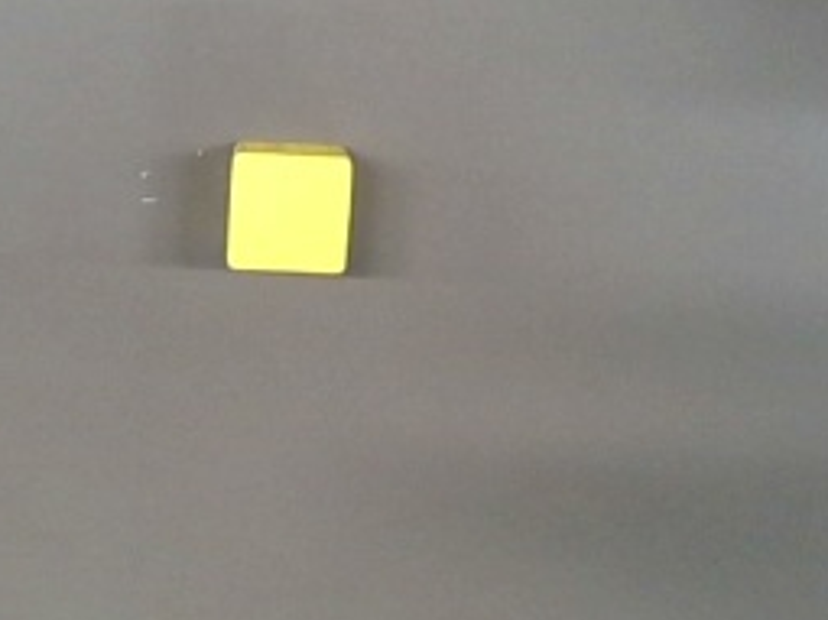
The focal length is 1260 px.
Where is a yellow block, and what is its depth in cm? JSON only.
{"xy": [293, 189], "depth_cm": 52.0}
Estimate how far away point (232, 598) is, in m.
0.607
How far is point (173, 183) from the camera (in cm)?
57.3
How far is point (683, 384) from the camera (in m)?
0.582
